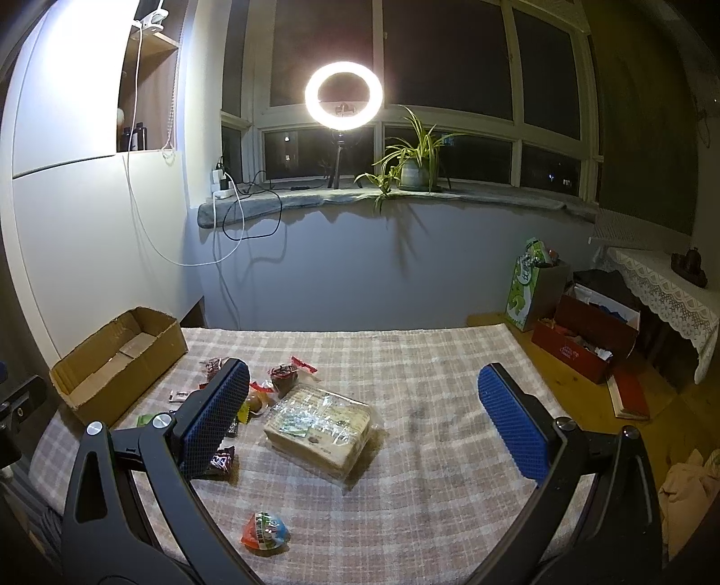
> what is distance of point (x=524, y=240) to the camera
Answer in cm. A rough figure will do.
86 cm
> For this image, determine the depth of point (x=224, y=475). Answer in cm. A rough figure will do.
22 cm
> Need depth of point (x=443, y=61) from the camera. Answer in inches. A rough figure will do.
47 in
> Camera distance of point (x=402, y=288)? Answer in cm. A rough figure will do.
92 cm
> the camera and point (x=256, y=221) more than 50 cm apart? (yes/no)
Yes
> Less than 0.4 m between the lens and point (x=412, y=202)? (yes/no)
No
